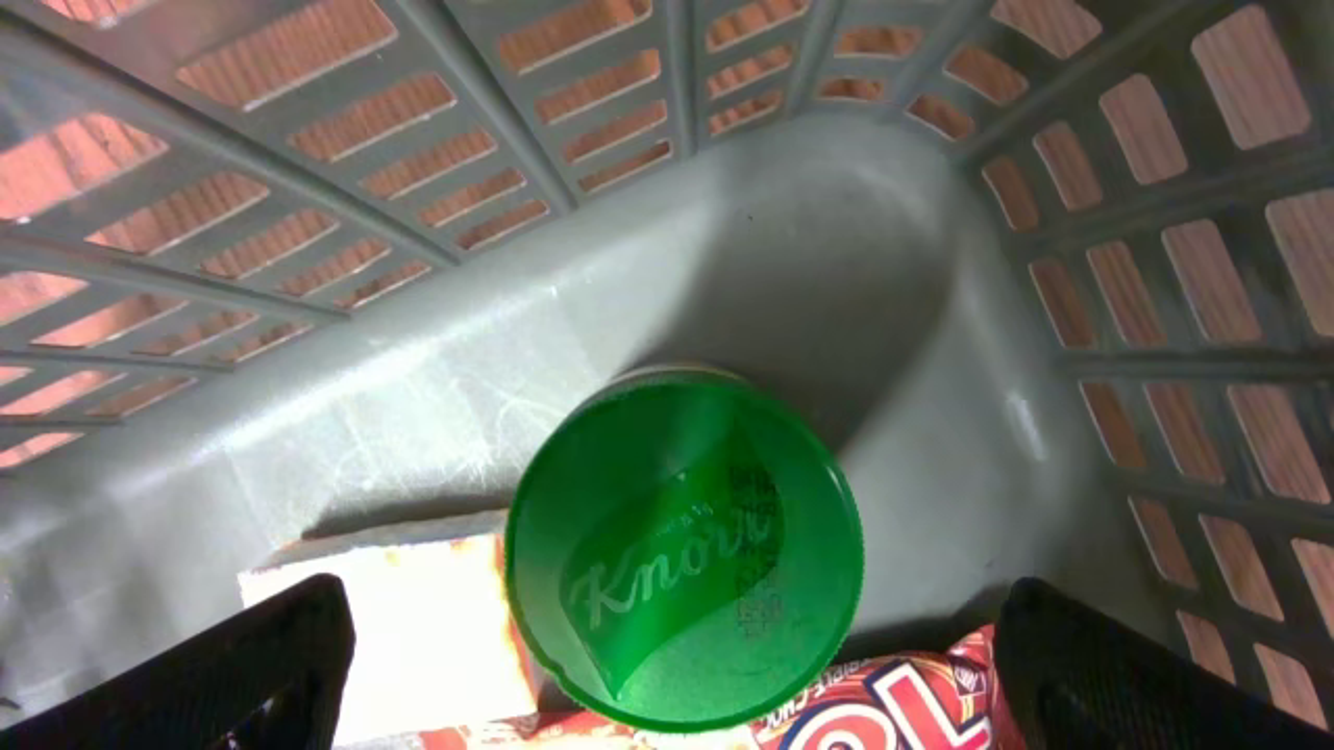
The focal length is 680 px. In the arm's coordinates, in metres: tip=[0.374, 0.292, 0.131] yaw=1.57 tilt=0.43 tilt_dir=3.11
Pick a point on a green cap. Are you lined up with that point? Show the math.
Green cap: at (682, 534)
Spot straight below the gripper: (664, 562)
Offset right in the picture: about 0.003 m
Offset up in the picture: about 0.005 m
Picture right, in the arm's axes = (cos(yaw), sin(yaw)) = (cos(1.57), sin(1.57)) = (0.001, 1.000)
Picture up, in the arm's axes = (-sin(yaw), cos(yaw)) = (-1.000, 0.001)
Move = offset right * picture right + offset up * picture up = 0.003 * (0.001, 1.000) + 0.005 * (-1.000, 0.001) = (-0.005, 0.003) m
Target = tip + move = (0.374, 0.292) + (-0.005, 0.003) = (0.369, 0.295) m
Distance to move = sqrt((-0.005)^2 + 0.003^2) = 0.006 m
Lined up (within 0.02 m)? 0.006 < 0.02, so yes
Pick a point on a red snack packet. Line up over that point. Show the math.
Red snack packet: at (913, 701)
Spot straight below the gripper: (664, 562)
Offset right in the picture: about 0.071 m
Offset up in the picture: about -0.060 m
Picture right, in the arm's axes = (cos(yaw), sin(yaw)) = (cos(1.57), sin(1.57)) = (0.001, 1.000)
Picture up, in the arm's axes = (-sin(yaw), cos(yaw)) = (-1.000, 0.001)
Move = offset right * picture right + offset up * picture up = 0.071 * (0.001, 1.000) + (-0.060) * (-1.000, 0.001) = (0.060, 0.071) m
Target = tip + move = (0.374, 0.292) + (0.060, 0.071) = (0.434, 0.363) m
Distance to move = sqrt(0.060^2 + 0.071^2) = 0.093 m
Lined up before the move (within 0.02 m)? 0.093 >= 0.02, so no
